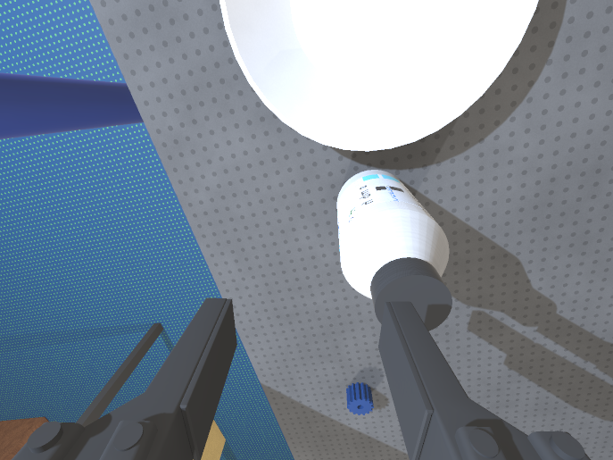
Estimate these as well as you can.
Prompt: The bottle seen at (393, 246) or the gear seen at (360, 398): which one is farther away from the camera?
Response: the gear

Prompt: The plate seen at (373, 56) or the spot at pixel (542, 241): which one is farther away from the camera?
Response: the spot at pixel (542, 241)

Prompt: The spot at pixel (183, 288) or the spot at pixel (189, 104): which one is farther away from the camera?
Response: the spot at pixel (183, 288)

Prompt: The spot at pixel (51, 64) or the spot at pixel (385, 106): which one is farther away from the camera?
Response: the spot at pixel (51, 64)

